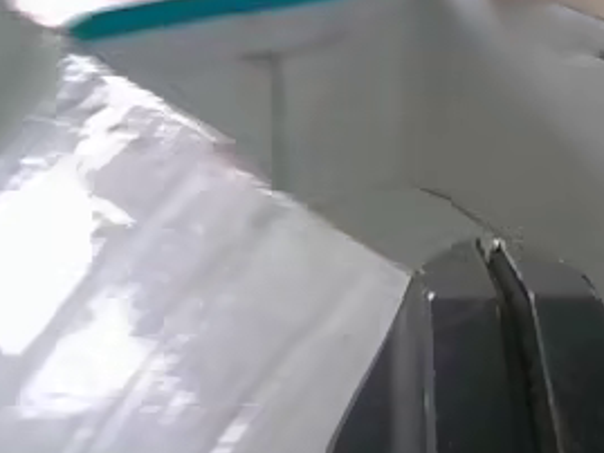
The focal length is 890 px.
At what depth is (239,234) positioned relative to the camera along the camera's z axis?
134mm

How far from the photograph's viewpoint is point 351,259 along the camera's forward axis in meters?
0.12

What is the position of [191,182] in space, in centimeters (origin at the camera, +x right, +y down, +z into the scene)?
(-1.7, -0.7, 14.6)

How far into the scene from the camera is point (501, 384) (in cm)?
7.2

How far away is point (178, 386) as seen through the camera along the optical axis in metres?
0.12

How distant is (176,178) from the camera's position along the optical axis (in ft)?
0.49

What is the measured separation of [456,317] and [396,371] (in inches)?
0.52

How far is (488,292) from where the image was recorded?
0.219 feet

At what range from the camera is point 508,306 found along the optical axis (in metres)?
0.07

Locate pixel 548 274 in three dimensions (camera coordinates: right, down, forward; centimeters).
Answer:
(1.9, 0.4, 6.6)

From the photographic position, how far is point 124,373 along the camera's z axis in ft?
0.42

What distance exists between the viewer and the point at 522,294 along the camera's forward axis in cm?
6.5

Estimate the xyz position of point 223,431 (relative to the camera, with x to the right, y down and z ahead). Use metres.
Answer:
(-0.009, 0.025, 0.111)

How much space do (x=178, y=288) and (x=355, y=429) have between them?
0.182ft
